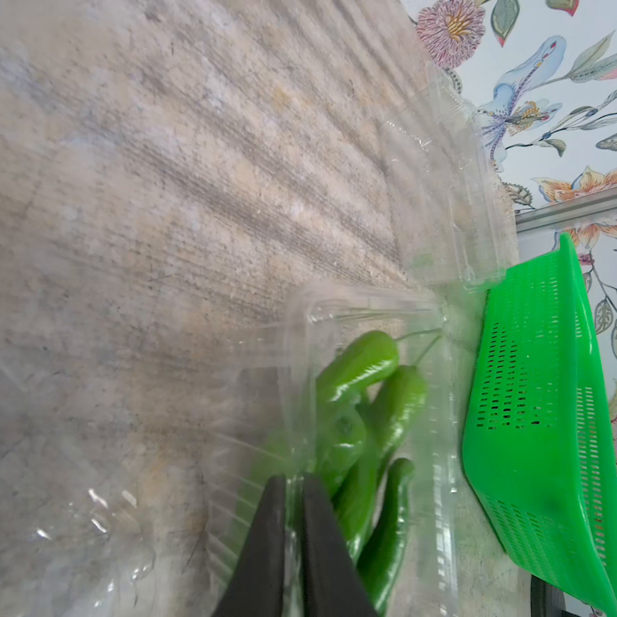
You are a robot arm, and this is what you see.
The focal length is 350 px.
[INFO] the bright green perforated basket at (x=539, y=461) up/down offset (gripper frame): 14.5 centimetres down.
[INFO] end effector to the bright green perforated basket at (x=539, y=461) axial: 13.0 centimetres.
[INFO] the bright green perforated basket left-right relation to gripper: Right.
